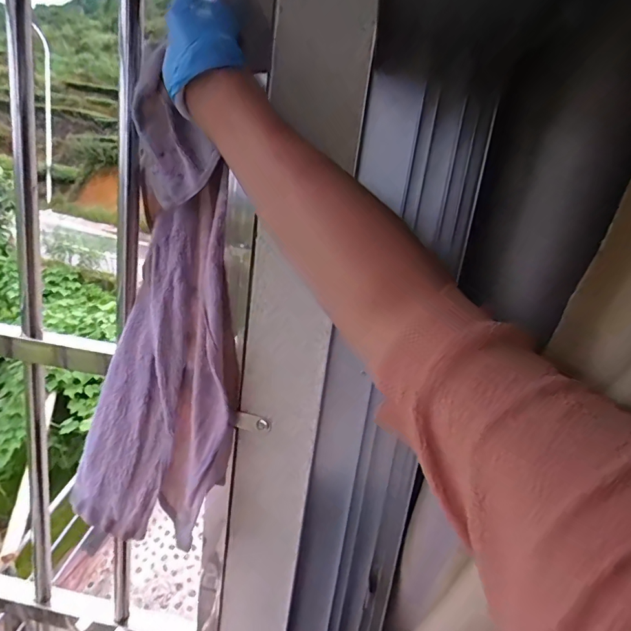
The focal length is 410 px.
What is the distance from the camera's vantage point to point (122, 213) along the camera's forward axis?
0.44 m

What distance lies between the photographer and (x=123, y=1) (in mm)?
390

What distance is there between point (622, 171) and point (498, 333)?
4.06 inches

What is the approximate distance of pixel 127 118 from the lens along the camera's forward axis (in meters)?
0.42

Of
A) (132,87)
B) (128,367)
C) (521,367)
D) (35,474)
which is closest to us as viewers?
(521,367)

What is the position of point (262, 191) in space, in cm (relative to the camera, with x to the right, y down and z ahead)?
(-3.8, -9.0, 29.8)

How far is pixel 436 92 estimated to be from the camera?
0.35 meters

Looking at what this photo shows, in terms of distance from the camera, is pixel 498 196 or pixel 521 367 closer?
pixel 521 367

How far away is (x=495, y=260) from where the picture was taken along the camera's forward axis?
1.180 feet

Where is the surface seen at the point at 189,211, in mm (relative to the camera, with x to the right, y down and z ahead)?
(-137, -113, 452)

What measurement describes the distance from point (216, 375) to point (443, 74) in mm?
348

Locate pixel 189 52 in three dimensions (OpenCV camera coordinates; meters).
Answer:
(-0.094, -0.196, 0.308)

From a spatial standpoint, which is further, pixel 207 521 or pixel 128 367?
pixel 207 521

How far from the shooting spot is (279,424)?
457mm

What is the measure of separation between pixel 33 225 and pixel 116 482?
0.982 ft

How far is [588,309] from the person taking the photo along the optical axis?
0.23 meters

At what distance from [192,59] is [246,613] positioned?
2.027ft

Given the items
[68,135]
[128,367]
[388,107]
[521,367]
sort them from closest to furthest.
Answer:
1. [521,367]
2. [388,107]
3. [128,367]
4. [68,135]

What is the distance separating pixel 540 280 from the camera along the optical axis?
335 millimetres

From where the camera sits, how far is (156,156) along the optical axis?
0.41 meters

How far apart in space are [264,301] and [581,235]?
0.924 ft

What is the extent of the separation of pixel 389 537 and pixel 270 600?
0.19m

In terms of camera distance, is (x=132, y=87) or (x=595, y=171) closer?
(x=595, y=171)
